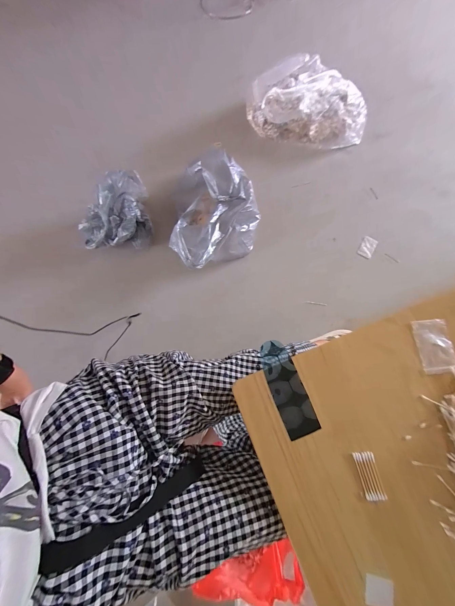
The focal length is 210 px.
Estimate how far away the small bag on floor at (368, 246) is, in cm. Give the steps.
Edge pixels: (372, 238), (362, 257)
Physical size: about 10.6 cm
Size in pixels = sqrt((372 - 362)^2 + (257 - 238)^2) = 21 px
Distance = focal length * physical size / size in pixels = 210 * 10.6 / 21 = 106.0 cm
